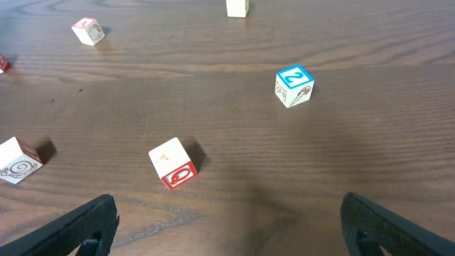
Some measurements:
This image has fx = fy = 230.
Prompt: After turning the image a quarter turn clockwise, would the block at (171,161) sit above or below the swirl drawing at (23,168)?
Response: below

Prompt: With y measured upward from the image's bottom edge, which of the white cube at (294,84) or the swirl drawing comes first when sorting by y ascending?
Response: the swirl drawing

Prompt: Someone sees this photo reflected in a mirror. Which half, left or right, should they look at to find the swirl drawing?
Response: right

